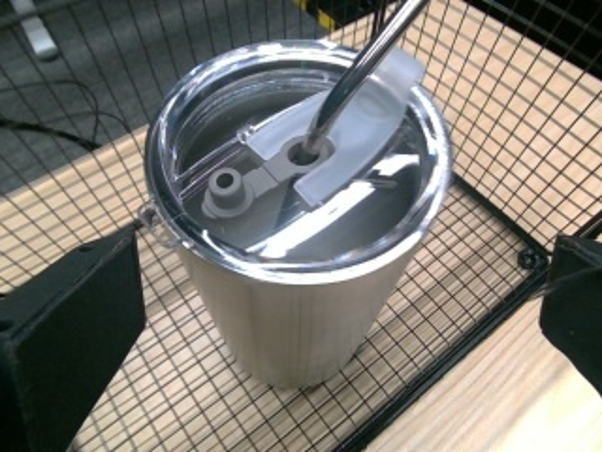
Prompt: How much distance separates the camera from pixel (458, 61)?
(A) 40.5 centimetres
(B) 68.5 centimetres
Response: A

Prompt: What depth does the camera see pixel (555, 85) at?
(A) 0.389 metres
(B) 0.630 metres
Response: A

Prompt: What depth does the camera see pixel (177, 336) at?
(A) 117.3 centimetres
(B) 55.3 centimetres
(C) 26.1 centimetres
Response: C

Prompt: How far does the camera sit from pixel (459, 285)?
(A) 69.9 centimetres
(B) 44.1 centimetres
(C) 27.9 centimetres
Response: C

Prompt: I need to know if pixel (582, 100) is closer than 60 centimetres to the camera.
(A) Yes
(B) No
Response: A

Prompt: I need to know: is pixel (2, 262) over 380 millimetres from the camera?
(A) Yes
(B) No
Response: B

